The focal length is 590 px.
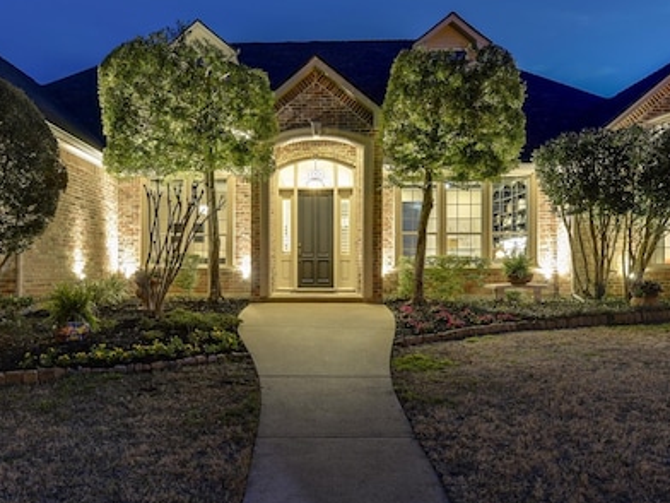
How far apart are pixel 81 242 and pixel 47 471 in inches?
347

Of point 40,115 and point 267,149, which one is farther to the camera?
point 267,149

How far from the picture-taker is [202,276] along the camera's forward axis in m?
13.4

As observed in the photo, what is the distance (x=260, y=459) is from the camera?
4.33 m

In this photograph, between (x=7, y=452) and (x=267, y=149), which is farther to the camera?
(x=267, y=149)

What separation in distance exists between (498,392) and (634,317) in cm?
586

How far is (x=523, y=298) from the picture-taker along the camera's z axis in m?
12.8

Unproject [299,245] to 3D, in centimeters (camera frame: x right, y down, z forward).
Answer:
(-82, -15, 1396)

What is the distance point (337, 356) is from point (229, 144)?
4869mm

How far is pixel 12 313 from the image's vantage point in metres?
9.42

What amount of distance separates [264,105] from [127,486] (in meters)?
8.33

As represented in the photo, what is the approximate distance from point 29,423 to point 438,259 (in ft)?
30.2

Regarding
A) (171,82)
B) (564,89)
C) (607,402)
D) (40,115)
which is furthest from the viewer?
(564,89)

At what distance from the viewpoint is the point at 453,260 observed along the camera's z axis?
509 inches

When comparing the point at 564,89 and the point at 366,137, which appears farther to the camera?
the point at 564,89

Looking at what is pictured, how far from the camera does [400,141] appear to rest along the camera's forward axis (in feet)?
37.3

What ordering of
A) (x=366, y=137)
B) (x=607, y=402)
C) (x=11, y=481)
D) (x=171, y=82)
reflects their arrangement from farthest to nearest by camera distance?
(x=366, y=137)
(x=171, y=82)
(x=607, y=402)
(x=11, y=481)

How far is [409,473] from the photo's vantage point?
4096 mm

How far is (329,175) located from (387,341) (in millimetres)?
6339

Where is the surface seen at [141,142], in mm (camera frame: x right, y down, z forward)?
(-3421, -1923, 10489)

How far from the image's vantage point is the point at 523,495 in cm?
371

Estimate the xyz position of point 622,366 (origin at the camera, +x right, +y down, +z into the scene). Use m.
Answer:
(3.51, 1.40, 7.23)

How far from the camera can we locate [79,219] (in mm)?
12159
